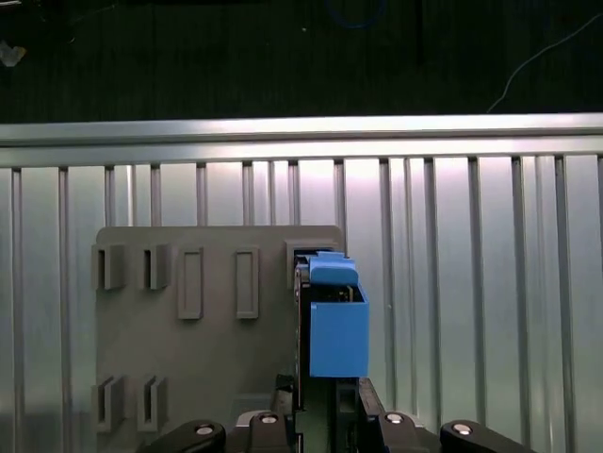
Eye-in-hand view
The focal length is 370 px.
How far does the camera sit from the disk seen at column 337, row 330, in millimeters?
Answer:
124 mm
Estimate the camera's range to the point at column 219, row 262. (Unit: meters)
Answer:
0.309 m
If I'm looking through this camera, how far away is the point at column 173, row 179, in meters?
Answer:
0.319 m
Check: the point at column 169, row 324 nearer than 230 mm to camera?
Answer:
no
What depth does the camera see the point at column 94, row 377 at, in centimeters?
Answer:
31.2 cm
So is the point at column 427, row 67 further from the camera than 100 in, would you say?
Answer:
no
